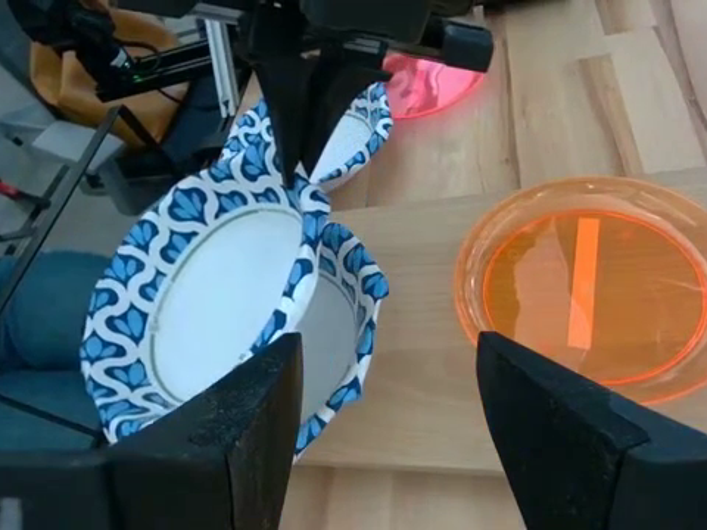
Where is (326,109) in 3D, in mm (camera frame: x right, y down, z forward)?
(-14, -80, 247)

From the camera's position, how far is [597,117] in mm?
426

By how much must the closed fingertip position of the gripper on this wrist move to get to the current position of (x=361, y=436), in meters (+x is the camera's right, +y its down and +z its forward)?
(-0.005, 0.084, 0.175)

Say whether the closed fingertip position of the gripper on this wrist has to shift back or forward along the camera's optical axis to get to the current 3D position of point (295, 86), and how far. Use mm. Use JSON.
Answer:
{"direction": "forward", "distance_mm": 123}

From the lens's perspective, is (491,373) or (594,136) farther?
(594,136)

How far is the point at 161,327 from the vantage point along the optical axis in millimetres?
296

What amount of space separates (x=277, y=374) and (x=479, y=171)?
1.268 ft

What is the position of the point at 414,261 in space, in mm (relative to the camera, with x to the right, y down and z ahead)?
(44, -3, 344)

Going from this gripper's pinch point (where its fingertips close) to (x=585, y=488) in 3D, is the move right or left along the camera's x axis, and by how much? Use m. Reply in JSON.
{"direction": "right", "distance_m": 0.023}

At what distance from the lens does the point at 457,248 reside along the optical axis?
0.339 meters

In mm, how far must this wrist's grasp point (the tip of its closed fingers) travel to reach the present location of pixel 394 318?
215

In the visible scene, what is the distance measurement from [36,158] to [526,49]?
107.57 inches

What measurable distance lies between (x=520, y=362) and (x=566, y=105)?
43.0cm

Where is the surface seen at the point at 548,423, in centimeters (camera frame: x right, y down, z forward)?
(3.1, 2.5, 7.6)

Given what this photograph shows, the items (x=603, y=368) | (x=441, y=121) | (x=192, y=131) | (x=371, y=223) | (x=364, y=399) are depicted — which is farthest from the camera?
(x=192, y=131)

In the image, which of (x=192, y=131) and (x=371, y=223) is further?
(x=192, y=131)

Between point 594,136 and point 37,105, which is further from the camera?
point 37,105

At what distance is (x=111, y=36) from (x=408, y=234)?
63.6 centimetres

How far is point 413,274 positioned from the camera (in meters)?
0.338

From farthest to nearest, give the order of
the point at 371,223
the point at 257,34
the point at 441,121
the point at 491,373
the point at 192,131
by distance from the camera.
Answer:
the point at 192,131, the point at 441,121, the point at 371,223, the point at 257,34, the point at 491,373

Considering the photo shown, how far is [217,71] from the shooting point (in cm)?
62.2

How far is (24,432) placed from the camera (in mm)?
521

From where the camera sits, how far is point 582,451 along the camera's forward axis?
0.220 ft

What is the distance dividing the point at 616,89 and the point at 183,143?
35.46 inches

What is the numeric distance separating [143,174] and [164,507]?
121.4 centimetres

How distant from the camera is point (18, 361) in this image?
61.8 centimetres

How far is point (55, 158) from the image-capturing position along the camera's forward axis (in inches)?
39.85
